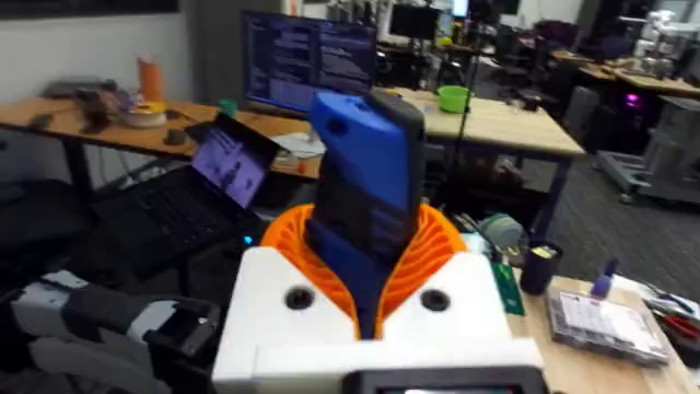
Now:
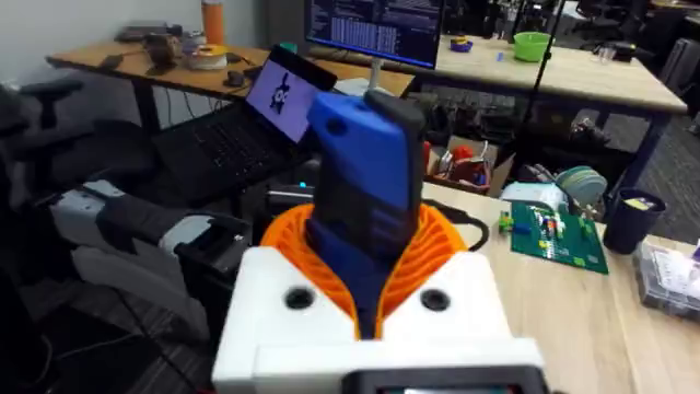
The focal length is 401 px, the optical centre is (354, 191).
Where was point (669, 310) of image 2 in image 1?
[573, 343]
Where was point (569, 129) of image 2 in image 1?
[491, 172]
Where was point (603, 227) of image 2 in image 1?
[519, 271]
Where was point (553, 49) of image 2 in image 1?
[472, 102]
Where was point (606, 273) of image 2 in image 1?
[523, 314]
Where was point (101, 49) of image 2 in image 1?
[27, 107]
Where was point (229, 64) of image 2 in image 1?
[168, 121]
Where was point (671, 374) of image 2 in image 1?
out of view
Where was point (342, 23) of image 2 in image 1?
[281, 84]
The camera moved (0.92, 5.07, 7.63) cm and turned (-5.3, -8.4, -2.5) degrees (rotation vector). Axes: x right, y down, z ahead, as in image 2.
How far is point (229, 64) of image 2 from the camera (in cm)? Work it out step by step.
Match in image 1: (168, 121)
Lens distortion: small
Without the rotation = (168, 121) rotated by (5.3, 8.4, 2.5) degrees = (236, 80)
Disparity in y = 80 - 64 = 16 px
Pixels from centre = 80 - 191 = -111 px
Depth = (focal length × move down - pixels from centre × move ahead) / disparity = (401 × 5.07 - (-111) × 7.63) / 16 = (2033.07 - (-846.93)) / 16 = 2880 / 16 = 180.0 cm
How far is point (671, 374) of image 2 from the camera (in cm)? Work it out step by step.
Match in image 1: out of view, so can't triangulate
Estimated depth ≈ 54.1 cm
